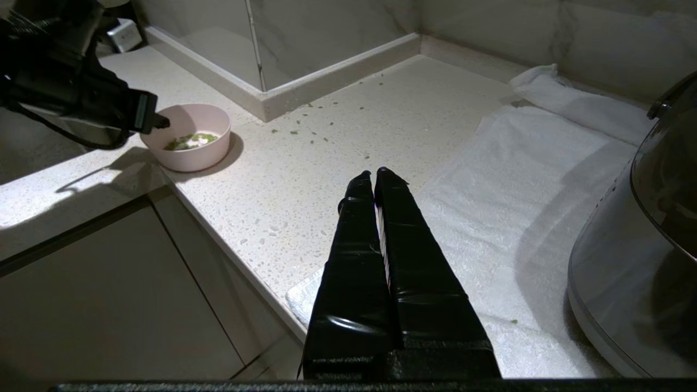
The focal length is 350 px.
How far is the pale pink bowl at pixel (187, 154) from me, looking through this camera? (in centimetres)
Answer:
46.1 cm
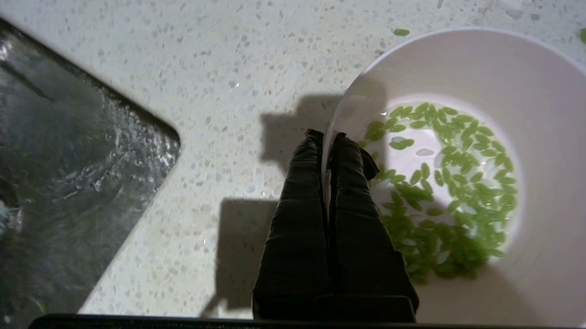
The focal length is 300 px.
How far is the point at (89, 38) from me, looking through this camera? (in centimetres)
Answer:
16.5 cm
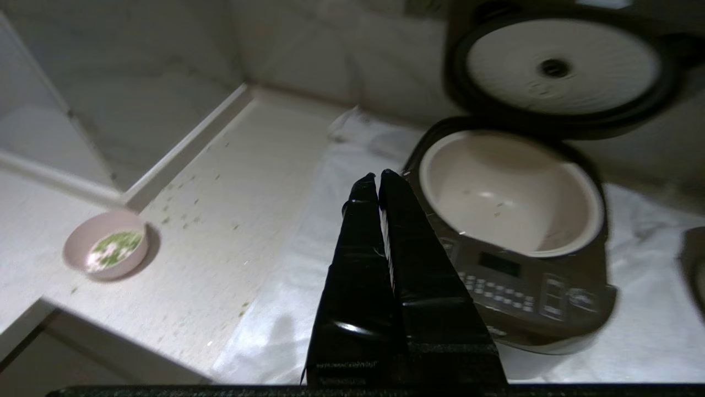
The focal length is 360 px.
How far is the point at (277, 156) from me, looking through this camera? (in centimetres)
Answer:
75.7 cm
